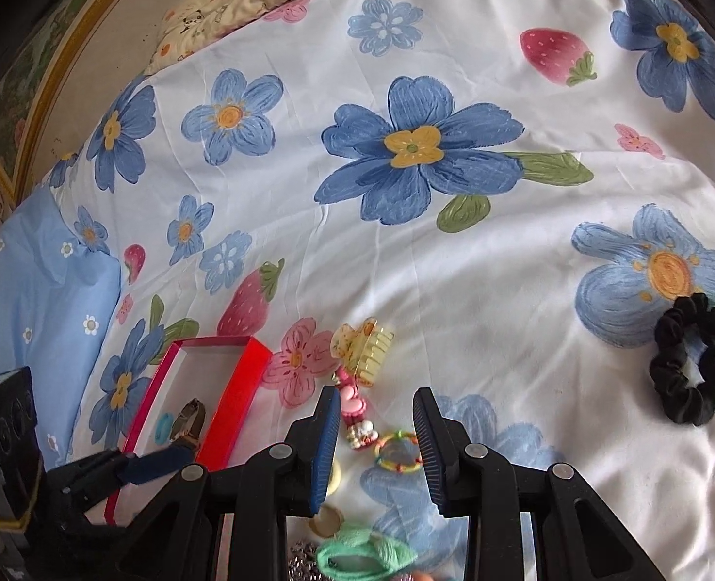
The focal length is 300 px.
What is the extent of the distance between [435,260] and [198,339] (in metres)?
0.273

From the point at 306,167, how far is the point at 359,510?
43.6 centimetres

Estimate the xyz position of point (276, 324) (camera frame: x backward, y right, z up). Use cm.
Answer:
(-28.1, -7.8, -3.2)

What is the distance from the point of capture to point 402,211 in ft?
0.987

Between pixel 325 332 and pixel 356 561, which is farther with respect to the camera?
pixel 325 332

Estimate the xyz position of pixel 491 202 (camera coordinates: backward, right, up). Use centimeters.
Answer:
(-25.3, 12.4, 8.5)

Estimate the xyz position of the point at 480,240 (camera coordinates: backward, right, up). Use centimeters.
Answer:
(-22.2, 9.8, 4.1)

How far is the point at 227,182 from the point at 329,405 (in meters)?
0.474

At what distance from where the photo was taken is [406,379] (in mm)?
181

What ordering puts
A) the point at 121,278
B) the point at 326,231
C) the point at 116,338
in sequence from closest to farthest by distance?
1. the point at 326,231
2. the point at 116,338
3. the point at 121,278

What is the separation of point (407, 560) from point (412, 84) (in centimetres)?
50.0

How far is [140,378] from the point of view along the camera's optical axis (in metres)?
0.368

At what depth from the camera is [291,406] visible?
0.213 m

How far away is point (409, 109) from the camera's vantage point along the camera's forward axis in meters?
0.364

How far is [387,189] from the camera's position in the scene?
340mm

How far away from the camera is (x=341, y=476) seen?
0.157m

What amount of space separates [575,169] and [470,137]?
13.8cm

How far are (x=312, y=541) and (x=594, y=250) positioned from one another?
0.279 meters

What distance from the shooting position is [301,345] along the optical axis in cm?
25.0

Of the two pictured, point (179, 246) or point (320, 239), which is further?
point (179, 246)

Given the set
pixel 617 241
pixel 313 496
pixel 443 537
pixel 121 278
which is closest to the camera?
pixel 313 496

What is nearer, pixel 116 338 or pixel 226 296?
pixel 226 296

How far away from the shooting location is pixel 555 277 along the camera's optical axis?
17.2 centimetres
